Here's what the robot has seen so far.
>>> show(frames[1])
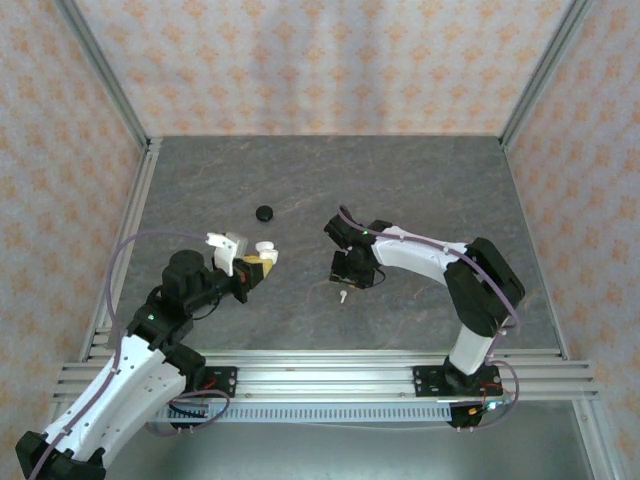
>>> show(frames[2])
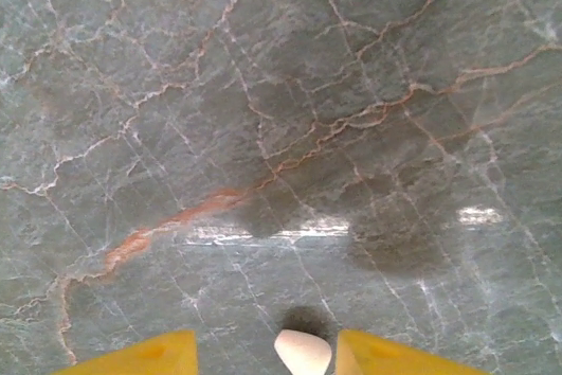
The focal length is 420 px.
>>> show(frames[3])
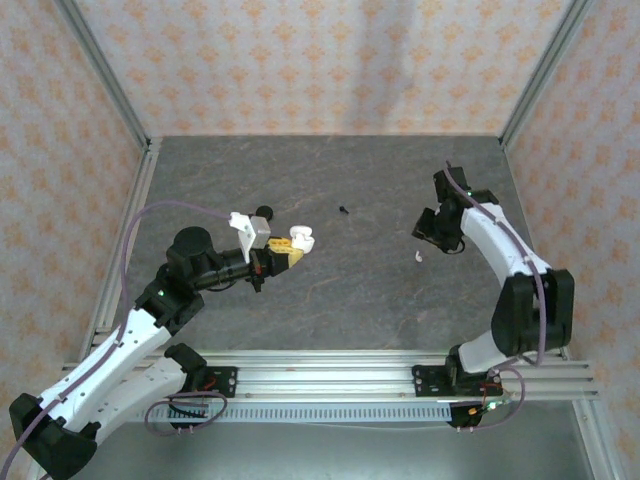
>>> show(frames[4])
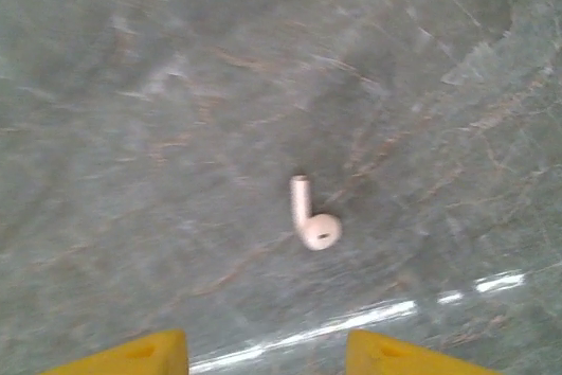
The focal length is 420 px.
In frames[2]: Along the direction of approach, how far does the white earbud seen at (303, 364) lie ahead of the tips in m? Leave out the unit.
0.016

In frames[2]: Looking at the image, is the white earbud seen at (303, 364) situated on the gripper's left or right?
right

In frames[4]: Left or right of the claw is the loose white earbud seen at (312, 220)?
right

